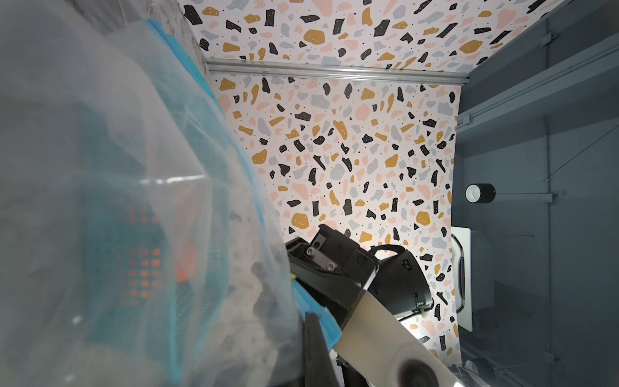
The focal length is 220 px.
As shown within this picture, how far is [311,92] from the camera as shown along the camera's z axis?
0.75 metres

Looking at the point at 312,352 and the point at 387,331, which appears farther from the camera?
the point at 387,331

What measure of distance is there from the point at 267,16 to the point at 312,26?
117 millimetres

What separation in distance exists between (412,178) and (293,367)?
2.823 feet

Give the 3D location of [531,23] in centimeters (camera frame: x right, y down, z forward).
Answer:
(59.0, -43.7, 56.8)

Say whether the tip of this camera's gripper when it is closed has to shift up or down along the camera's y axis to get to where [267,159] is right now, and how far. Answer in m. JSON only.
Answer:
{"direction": "up", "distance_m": 0.186}

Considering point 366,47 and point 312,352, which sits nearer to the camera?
point 312,352

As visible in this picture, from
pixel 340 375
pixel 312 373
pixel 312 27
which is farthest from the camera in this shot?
pixel 312 27

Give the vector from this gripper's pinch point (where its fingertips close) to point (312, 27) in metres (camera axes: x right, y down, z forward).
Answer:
(0.017, -0.478, 0.474)

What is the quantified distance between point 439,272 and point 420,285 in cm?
74.7

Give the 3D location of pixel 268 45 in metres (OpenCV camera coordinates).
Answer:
(-0.111, -0.426, 0.633)

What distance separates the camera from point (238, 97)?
0.72 m

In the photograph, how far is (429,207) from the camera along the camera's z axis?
0.83 metres

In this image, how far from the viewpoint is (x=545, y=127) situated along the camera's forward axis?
6.351 feet

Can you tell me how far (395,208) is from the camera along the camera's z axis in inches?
31.84

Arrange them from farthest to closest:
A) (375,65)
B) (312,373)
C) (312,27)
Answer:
(375,65) > (312,27) > (312,373)

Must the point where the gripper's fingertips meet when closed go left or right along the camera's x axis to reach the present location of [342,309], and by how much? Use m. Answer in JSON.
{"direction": "right", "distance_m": 0.024}

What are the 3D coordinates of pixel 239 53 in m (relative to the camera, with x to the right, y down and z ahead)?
(-0.205, -0.425, 0.664)

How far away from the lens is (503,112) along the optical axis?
1.91 meters

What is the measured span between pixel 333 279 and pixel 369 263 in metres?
0.04

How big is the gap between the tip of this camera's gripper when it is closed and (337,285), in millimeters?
53

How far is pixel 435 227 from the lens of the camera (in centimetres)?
83.1

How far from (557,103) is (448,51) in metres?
1.91

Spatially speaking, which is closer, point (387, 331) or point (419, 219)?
point (387, 331)

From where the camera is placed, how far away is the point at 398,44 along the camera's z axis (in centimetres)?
63.3

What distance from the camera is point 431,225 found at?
2.720 feet

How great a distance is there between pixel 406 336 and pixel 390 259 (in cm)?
10.4
